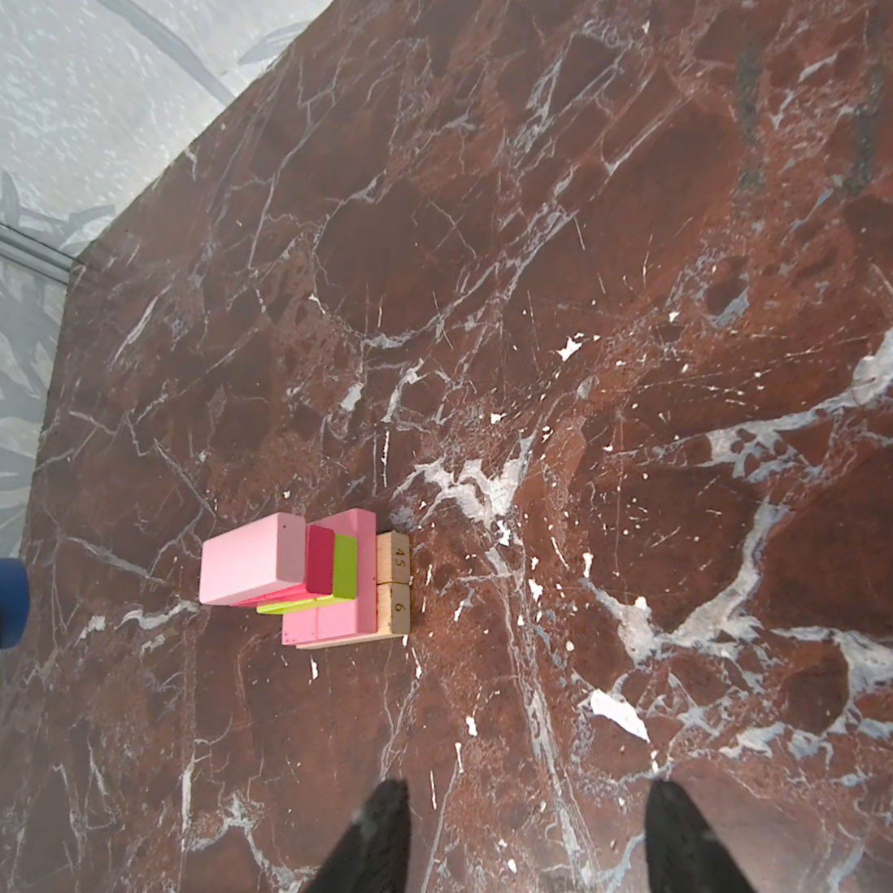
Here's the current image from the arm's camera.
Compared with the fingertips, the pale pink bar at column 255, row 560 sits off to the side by 12 centimetres left.
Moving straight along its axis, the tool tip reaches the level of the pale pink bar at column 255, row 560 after 15 centimetres.
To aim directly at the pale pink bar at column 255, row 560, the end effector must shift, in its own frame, down.
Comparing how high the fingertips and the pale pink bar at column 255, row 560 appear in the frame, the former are lower.
